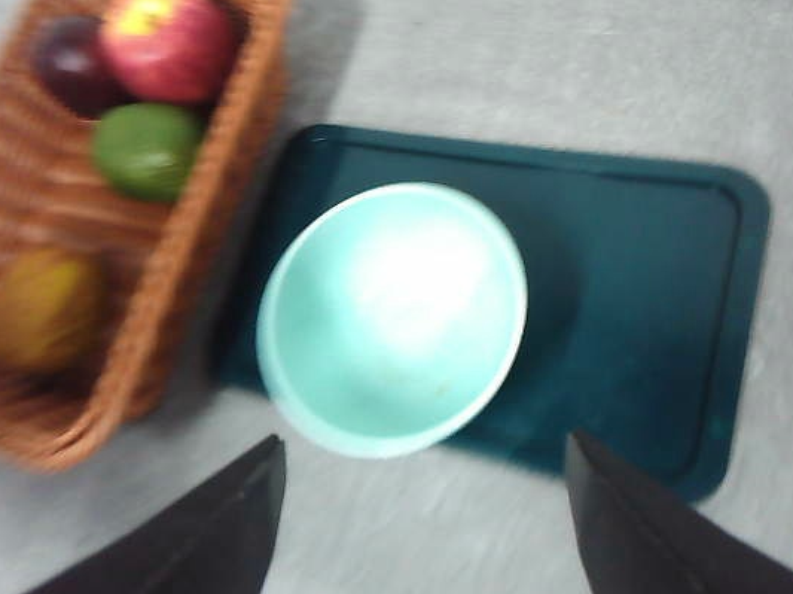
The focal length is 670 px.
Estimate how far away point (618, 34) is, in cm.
37.4
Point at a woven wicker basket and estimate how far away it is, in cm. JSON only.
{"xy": [219, 192], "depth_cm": 36.5}
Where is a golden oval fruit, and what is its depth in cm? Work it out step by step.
Location: (39, 307)
Opposite edges: (32, 373), (55, 247)
Size in pixels = √((55 - 32)² + (373 - 247)²) = 128 px
Physical size ≈ 6.9 cm
Depth = focal length · physical size / size in pixels = 670 · 6.9 / 128 = 36.1 cm
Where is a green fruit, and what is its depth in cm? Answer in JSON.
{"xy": [148, 152], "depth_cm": 36.6}
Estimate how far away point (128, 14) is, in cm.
37.4
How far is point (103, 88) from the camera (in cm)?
39.6
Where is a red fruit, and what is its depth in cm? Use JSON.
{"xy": [165, 39], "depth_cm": 37.0}
